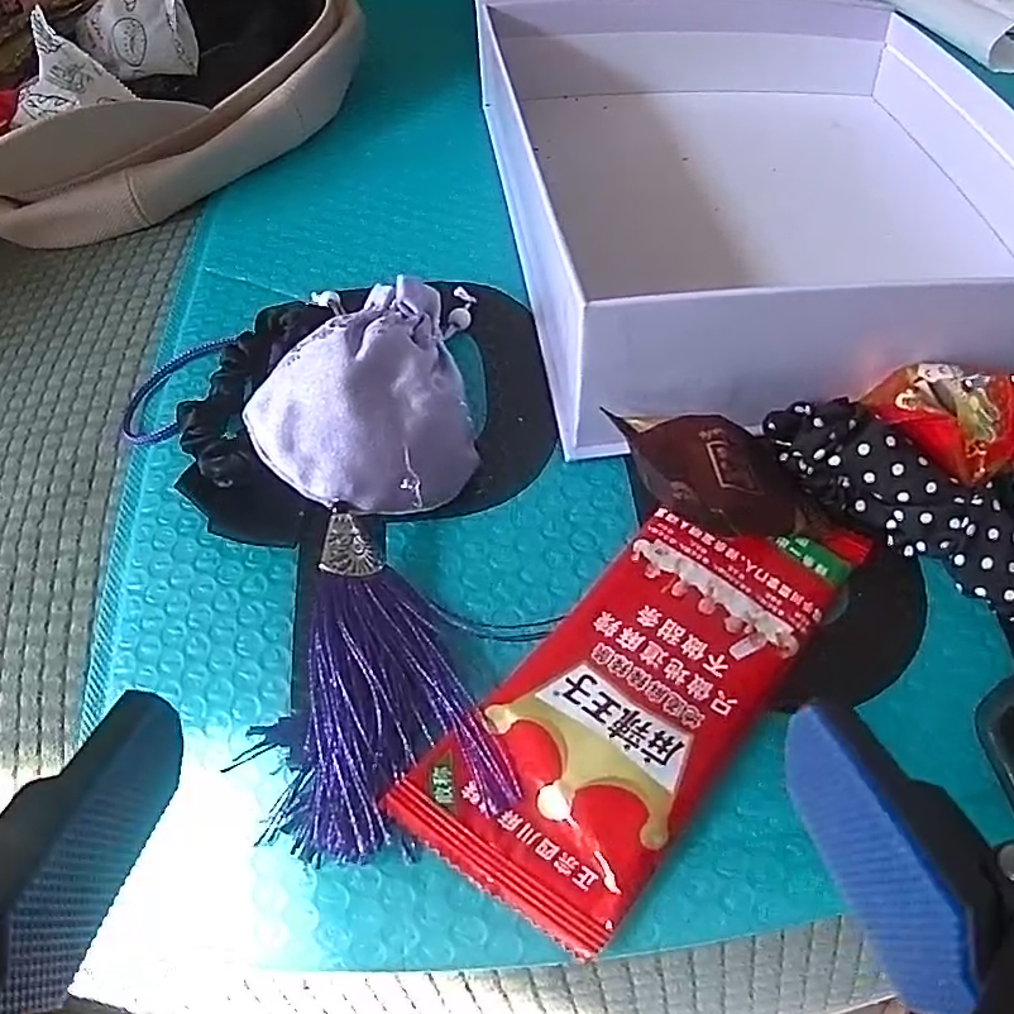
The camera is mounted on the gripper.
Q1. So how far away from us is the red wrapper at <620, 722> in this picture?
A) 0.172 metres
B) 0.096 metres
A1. A

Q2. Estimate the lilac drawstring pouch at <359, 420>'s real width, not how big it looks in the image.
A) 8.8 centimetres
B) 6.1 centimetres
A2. B

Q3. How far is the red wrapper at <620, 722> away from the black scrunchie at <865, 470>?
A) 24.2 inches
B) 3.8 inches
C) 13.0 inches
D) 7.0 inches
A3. B

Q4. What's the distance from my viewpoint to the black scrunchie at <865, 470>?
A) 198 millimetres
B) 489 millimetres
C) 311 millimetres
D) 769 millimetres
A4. A

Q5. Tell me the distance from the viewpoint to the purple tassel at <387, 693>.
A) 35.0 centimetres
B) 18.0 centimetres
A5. B

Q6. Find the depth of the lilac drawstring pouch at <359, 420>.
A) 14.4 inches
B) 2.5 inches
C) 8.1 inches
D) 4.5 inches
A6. C

